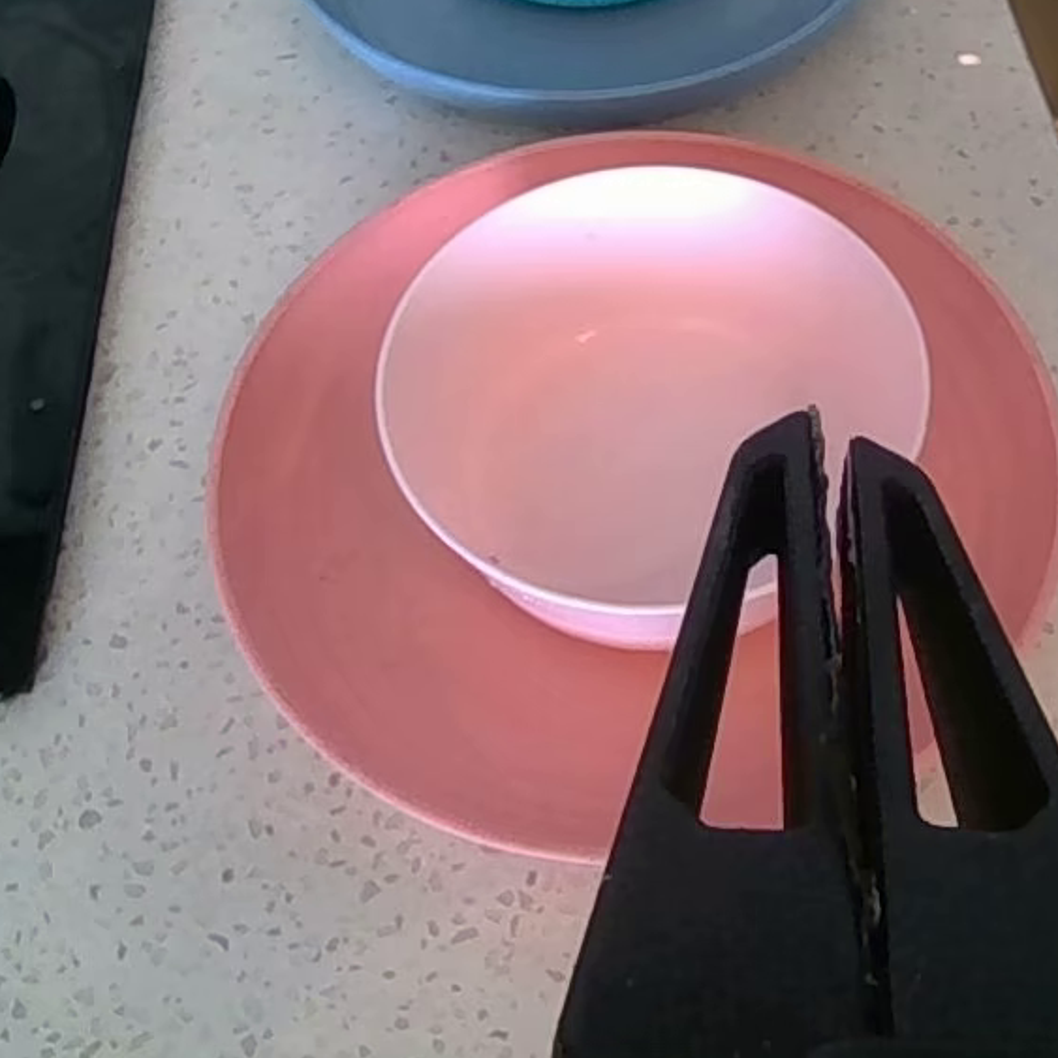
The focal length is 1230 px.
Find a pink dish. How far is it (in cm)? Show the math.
Position in the image: (649, 373)
Edge pixels: (437, 534), (842, 226)
Size in the image = sqrt((842 - 437)^2 + (534 - 226)^2) = 509 px
Actual size: about 10.9 cm
Distance = focal length * actual size / size in the image = 1230 * 10.9 / 509 = 26.3 cm
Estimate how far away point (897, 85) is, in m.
0.37
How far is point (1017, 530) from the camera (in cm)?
26.7
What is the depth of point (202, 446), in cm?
28.8
